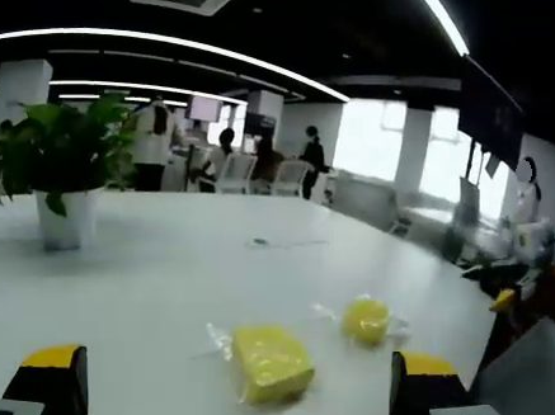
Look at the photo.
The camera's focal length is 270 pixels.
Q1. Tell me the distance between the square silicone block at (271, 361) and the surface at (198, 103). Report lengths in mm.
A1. The estimated distance from the surface at (198, 103) to the square silicone block at (271, 361) is 3460 mm.

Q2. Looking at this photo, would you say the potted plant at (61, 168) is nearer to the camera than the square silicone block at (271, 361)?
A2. no

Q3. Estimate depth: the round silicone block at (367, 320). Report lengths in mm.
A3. The picture puts the round silicone block at (367, 320) at a depth of 369 mm.

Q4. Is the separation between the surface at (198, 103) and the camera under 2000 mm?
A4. no

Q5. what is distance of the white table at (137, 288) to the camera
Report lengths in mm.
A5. The white table at (137, 288) has a depth from the camera of 382 mm.

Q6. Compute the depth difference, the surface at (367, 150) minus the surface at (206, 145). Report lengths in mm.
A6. In this image, the surface at (367, 150) is behind the surface at (206, 145) by roughly 2034 mm.

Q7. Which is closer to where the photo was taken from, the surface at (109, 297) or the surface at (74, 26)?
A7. Between the surface at (109, 297) and the surface at (74, 26), the one that comes first in depth is the surface at (109, 297).

